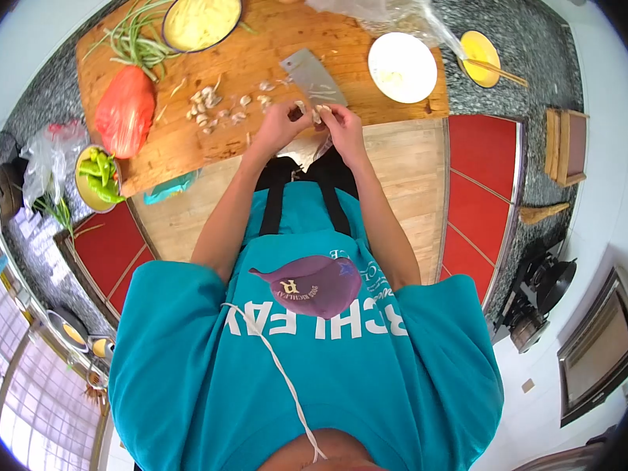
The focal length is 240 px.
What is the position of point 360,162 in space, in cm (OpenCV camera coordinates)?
(8.2, -12.9, 40.8)

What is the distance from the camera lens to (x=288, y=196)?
0.475m

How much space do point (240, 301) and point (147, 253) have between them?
1.450 metres

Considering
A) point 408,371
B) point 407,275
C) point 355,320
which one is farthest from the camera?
point 407,275

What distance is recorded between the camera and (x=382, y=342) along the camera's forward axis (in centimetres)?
22.8

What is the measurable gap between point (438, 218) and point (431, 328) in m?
1.484

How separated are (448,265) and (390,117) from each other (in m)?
1.452

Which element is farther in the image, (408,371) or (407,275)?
(407,275)

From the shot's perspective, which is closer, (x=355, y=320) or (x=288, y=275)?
(x=355, y=320)

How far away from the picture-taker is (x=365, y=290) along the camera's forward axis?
273 millimetres

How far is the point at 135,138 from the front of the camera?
388mm

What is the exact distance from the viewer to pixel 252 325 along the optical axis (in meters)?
0.227

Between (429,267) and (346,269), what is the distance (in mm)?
1648

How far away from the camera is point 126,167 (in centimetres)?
48.0

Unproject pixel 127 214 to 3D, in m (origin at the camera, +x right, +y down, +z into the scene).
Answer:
(-1.164, -0.128, 1.172)

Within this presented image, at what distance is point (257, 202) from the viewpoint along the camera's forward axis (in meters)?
0.480

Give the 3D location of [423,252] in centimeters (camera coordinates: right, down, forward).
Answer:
(80.2, 12.7, 163.9)

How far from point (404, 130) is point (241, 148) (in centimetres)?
107.2

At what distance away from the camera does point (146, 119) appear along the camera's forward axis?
384mm

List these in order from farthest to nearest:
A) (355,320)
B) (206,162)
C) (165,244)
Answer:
(165,244) > (206,162) > (355,320)

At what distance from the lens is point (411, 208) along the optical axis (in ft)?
4.921

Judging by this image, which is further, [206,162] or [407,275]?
[206,162]

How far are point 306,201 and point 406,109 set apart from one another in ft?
1.172
